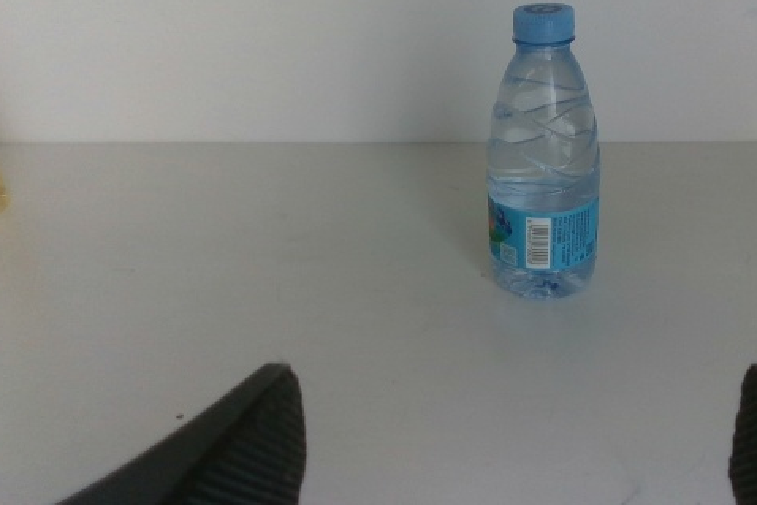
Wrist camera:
The lateral offset of the bottle at (542, 143) from the gripper fingertips is 23mm to the right.
For a straight-on approach to the blue cap, shift the end effector 22mm to the right and 44mm up.
Ignoring sideways offset, the bottle at (542, 143) is ahead of the fingertips along the gripper's axis by 257mm.
Only counting the approach direction, the blue cap is forward of the fingertip plane by 260mm.
